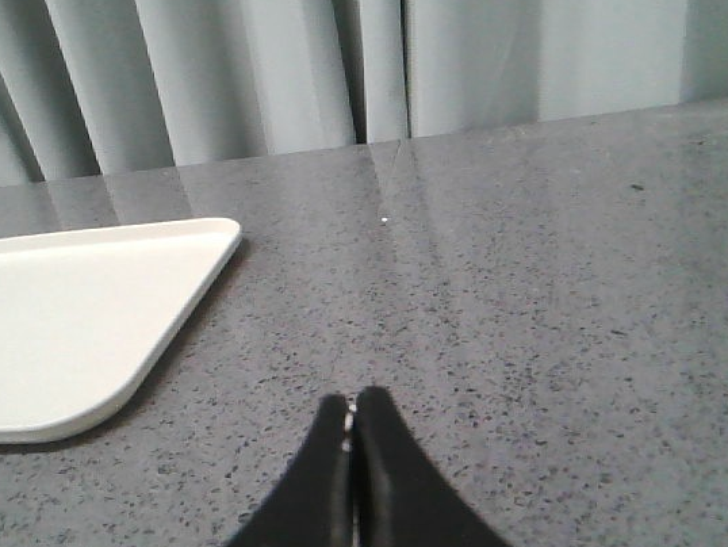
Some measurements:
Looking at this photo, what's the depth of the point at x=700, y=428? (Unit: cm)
23.1 centimeters
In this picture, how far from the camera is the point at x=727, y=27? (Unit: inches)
22.4 inches
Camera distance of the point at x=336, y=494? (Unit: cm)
8.1 centimeters
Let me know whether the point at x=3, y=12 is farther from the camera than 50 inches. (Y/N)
N
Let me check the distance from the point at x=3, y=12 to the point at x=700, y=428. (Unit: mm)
679 millimeters
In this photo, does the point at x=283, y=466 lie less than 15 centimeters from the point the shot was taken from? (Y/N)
N
